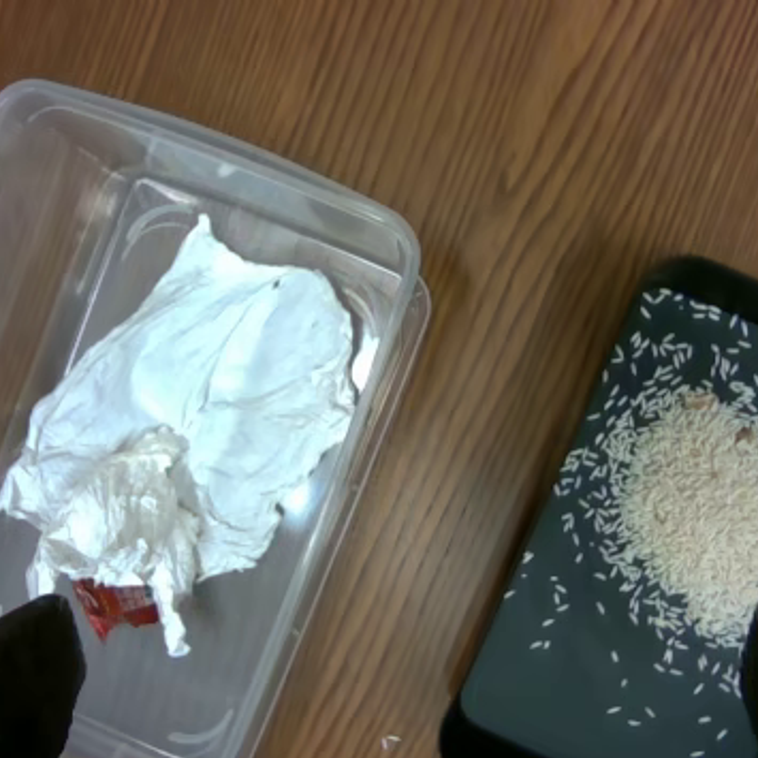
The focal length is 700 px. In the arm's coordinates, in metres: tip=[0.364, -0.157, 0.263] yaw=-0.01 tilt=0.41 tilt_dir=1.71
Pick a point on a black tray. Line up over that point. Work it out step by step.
Black tray: at (530, 718)
Where the gripper would land: (445, 436)
Offset right in the image ≈ 0.045 m
Offset up in the image ≈ -0.149 m
Image right, in the arm's axes = (cos(yaw), sin(yaw)) = (cos(-0.01), sin(-0.01)) = (1.000, -0.010)
Image up, in the arm's axes = (-sin(yaw), cos(yaw)) = (0.010, 1.000)
Move = offset right · image right + offset up · image up = 0.045 · (1.000, -0.010) + (-0.149) · (0.010, 1.000) = (0.044, -0.149) m
Target = tip + move = (0.364, -0.157) + (0.044, -0.149) = (0.408, -0.306) m
Length of the move = √(0.044² + (-0.149)²) = 0.155 m
Already lined up (within 0.02 m)? 0.155 ≥ 0.02, so no
